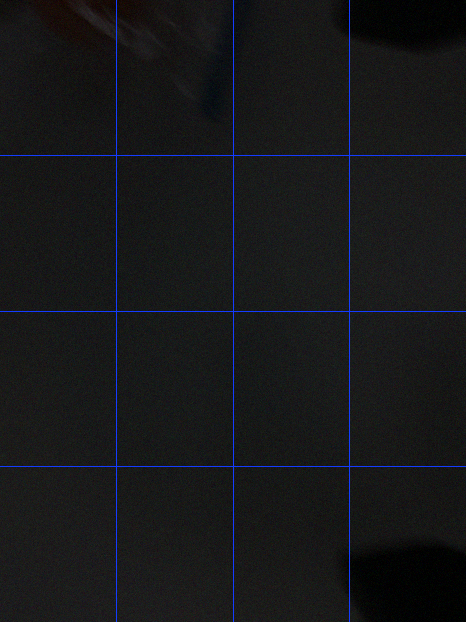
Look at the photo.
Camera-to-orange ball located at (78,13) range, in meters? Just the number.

0.485

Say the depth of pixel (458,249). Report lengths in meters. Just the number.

0.350

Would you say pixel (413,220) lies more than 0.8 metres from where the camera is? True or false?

False

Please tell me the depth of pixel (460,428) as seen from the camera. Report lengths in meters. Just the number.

0.346

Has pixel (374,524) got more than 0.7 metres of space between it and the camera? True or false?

False

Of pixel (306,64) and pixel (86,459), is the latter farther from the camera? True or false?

True

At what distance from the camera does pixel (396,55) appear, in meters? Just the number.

0.371

